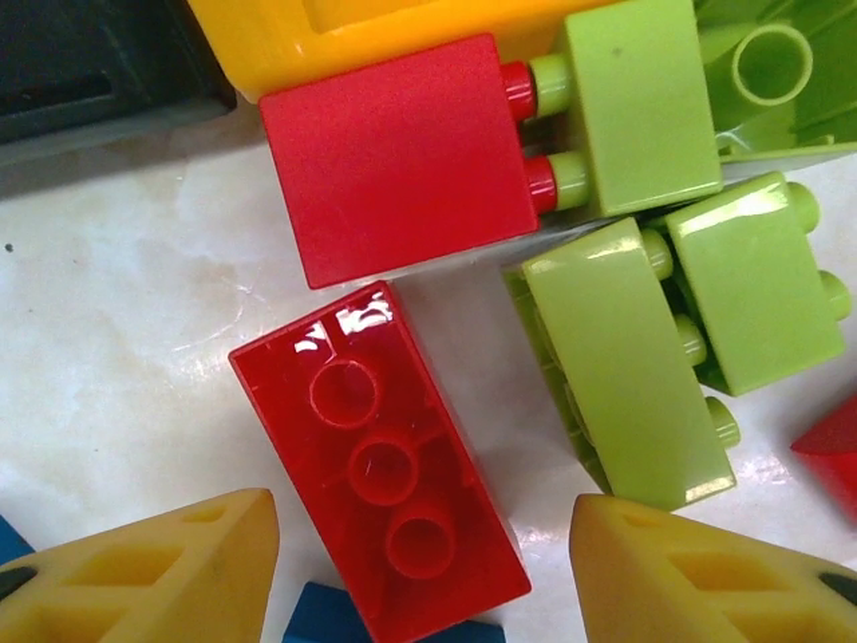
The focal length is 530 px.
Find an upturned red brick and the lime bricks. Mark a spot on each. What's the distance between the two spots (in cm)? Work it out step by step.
Upturned red brick: at (383, 470), depth ≈ 10.0 cm
Lime bricks: at (623, 362), depth ≈ 8.5 cm
Offset in the image plane ≈ 4.5 cm
Depth offset = 10.0 - 8.5 = 1.5 cm
Distance = √(offset in the image plane² + depth offset²) = √(4.5² + 1.5²) = 4.7 cm
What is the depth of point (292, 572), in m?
0.12
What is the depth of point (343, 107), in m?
0.08
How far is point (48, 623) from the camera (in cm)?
5.9
